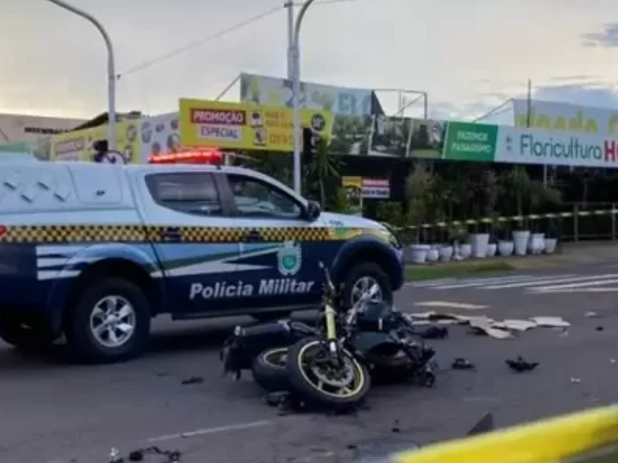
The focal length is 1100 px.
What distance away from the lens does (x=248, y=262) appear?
1146 centimetres

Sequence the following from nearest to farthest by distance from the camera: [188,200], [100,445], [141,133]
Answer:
[100,445], [188,200], [141,133]

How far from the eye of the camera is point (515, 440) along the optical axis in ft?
8.37

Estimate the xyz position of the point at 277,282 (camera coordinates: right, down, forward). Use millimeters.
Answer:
(-339, 545, 11672)

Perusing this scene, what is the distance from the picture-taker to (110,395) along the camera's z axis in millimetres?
8798

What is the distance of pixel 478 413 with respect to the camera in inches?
311

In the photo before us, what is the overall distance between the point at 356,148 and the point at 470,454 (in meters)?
26.8

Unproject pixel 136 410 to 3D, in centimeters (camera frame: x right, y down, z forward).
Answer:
(-127, 132, 813)

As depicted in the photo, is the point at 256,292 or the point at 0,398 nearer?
the point at 0,398

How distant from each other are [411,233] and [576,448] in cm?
2748

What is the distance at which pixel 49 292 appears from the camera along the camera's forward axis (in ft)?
32.8

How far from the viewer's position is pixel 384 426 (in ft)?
24.6

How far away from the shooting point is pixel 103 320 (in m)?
10.4

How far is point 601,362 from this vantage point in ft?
33.7

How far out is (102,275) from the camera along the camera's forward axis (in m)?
10.5

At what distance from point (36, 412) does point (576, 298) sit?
1050 cm

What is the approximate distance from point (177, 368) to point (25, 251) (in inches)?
68.2

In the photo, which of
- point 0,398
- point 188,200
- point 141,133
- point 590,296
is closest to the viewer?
point 0,398

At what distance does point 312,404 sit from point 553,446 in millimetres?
5433

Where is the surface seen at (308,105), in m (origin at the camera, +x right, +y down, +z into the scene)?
(-0.02, -3.83, 33.42)

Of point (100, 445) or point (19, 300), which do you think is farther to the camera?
point (19, 300)

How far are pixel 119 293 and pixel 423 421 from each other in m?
3.92

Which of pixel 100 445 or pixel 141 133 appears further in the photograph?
pixel 141 133
